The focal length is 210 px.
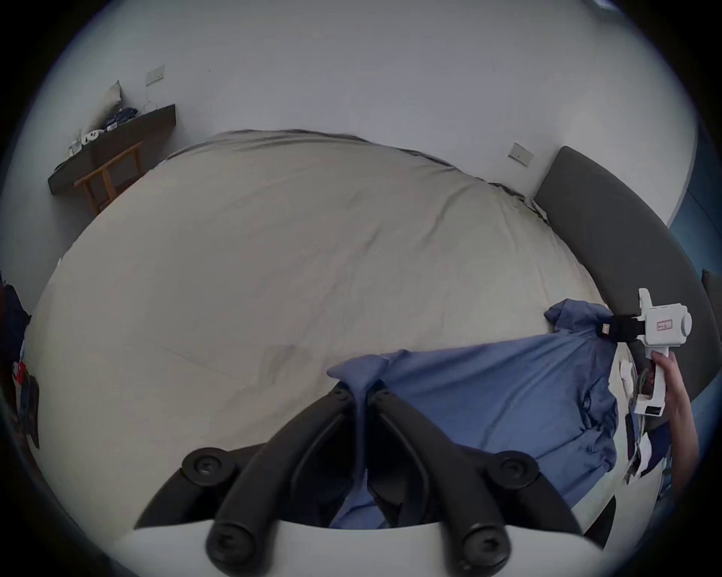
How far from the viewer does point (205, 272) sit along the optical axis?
265mm

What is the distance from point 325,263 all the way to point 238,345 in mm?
172

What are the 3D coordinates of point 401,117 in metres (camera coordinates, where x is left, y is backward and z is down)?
(-0.195, -0.816, -0.847)

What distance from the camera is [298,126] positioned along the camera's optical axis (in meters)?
0.85

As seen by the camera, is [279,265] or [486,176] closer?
[279,265]

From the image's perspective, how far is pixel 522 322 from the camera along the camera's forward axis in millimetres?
332

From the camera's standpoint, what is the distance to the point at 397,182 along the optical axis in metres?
0.60

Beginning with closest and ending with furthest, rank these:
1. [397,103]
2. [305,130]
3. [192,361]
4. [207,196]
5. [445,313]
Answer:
[192,361], [445,313], [207,196], [397,103], [305,130]

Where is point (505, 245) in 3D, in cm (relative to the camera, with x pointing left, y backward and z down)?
(-40.8, -51.1, -12.5)

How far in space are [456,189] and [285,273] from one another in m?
0.73

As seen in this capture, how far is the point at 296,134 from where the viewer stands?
0.81m

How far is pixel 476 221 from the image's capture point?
554 mm

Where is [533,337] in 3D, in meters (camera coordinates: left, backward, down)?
(-0.310, -0.298, 0.088)

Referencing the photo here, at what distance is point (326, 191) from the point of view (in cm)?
46.8

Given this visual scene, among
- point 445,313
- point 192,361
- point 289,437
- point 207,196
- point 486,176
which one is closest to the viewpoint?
point 289,437

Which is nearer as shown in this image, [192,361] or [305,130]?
[192,361]

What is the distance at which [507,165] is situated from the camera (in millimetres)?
933

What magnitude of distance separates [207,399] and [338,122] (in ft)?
3.80

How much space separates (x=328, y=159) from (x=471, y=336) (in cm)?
67.0

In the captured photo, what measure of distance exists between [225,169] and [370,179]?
441 millimetres

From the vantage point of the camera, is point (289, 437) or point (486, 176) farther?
point (486, 176)

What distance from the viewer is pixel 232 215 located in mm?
356

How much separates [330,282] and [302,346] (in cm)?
10.4
